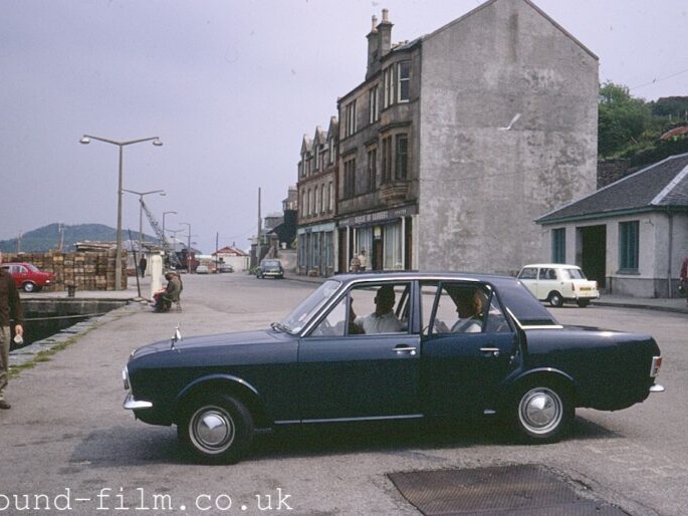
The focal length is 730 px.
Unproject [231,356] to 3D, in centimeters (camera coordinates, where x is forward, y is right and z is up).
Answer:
(584, -90, -79)

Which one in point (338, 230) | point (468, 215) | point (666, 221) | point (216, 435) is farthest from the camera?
point (338, 230)

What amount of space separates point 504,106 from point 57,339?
29802 mm

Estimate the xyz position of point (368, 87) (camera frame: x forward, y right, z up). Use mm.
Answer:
(46325, 1523, 10765)

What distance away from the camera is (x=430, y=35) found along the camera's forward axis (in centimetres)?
3816

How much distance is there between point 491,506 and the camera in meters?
4.72

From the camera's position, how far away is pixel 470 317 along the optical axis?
6438 millimetres

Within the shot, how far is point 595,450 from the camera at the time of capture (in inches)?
241

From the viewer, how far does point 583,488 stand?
16.7ft

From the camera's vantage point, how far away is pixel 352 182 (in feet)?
168

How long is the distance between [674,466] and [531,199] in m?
34.5

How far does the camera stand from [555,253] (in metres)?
35.5

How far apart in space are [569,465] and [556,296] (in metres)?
19.9

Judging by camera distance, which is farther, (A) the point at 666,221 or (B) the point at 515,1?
(B) the point at 515,1

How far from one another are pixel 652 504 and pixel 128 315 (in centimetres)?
1847

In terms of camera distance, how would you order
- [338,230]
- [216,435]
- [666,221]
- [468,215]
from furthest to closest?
[338,230] > [468,215] > [666,221] > [216,435]

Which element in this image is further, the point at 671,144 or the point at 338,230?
the point at 338,230

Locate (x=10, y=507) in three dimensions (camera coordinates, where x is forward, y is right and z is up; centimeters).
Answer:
(476, -218, -163)

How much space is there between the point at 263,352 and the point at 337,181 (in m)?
49.2

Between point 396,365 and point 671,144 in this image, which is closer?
point 396,365

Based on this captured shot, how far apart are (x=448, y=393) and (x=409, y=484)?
1.07 meters

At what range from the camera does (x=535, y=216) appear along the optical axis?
3917 centimetres

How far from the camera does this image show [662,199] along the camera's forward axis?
91.0ft
